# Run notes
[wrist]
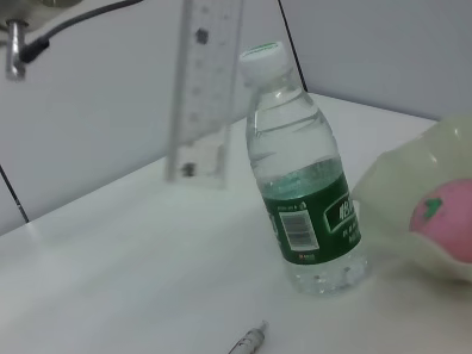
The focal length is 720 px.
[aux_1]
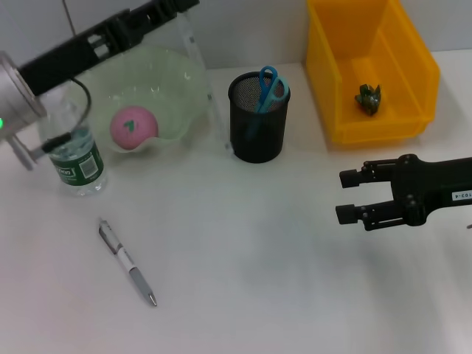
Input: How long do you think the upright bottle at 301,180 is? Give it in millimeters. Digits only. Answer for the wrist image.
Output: 179
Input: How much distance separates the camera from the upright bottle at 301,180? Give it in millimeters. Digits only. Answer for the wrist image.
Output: 477
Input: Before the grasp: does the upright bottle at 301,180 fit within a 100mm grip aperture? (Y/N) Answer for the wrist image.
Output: Y.
